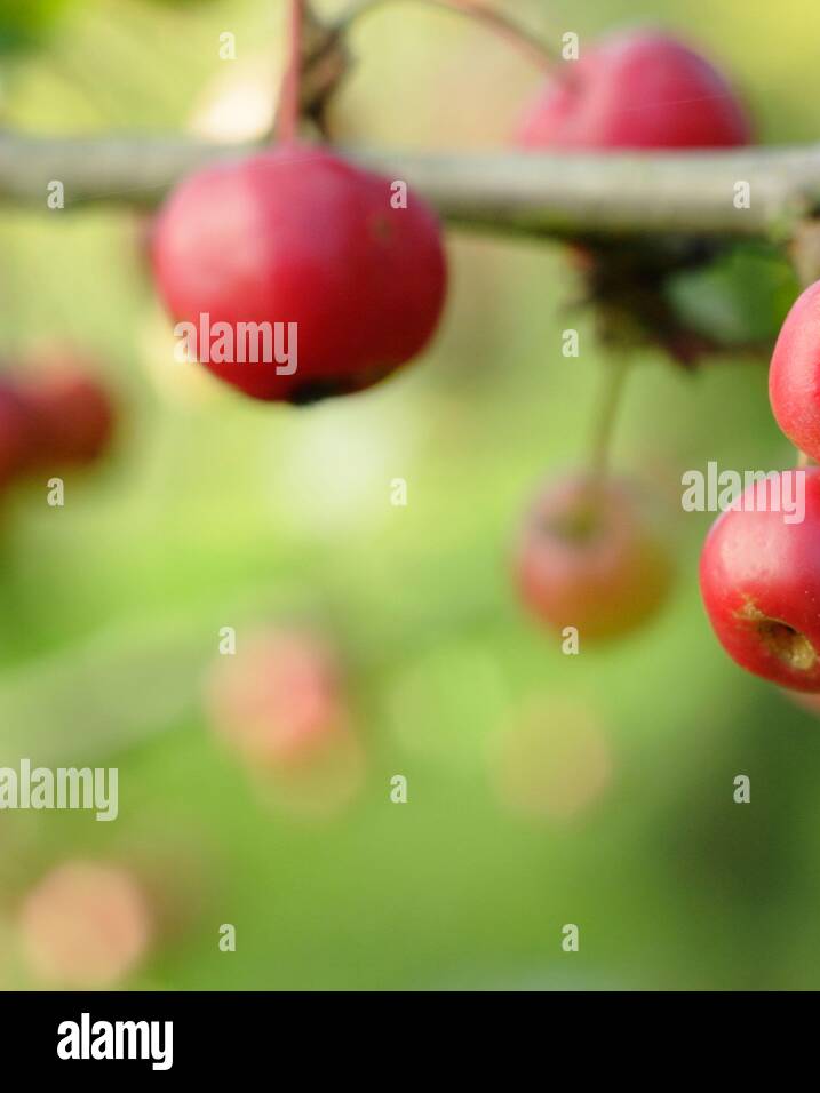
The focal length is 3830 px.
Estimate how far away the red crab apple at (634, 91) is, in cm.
39.0
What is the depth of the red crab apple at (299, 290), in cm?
33.7
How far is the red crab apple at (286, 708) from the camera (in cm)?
64.3
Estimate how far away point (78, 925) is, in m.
0.664
